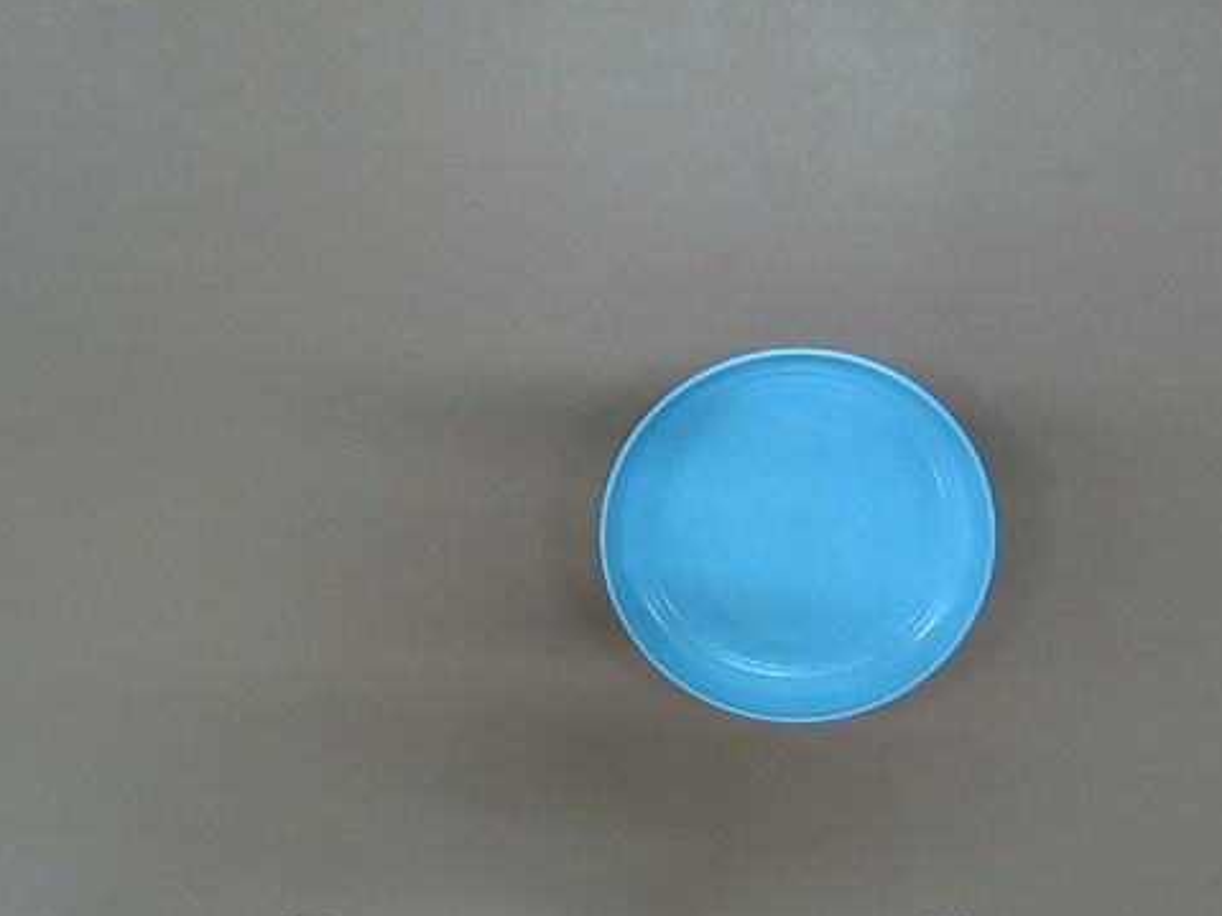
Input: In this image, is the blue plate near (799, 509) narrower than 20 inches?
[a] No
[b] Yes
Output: b
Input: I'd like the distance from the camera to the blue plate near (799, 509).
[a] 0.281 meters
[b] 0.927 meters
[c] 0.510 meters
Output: c
